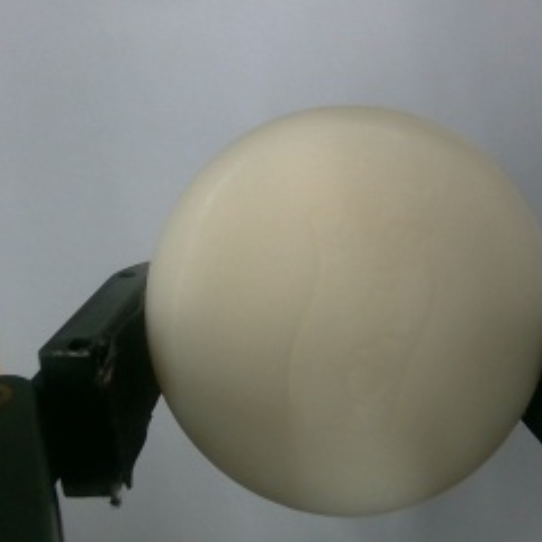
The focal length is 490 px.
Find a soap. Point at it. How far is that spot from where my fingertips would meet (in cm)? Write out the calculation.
Where the fingertips would meet: at (322, 299), depth ≈ 11.2 cm
Soap: at (348, 294), depth ≈ 6.5 cm
Forward = object depth - fingertip depth = 6.5 - 11.2 = -4.7 cm
Right of the fingertips ≈ 0.0 cm
Down from the fingertips ≈ -0.3 cm
Straight-line distance = √(forward² + right² + down²) = √((-4.7)² + 0.0² + (-0.3)²) = 4.7 cm
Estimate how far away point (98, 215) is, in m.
0.187
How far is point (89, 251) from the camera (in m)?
0.188
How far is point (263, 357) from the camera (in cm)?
6.6
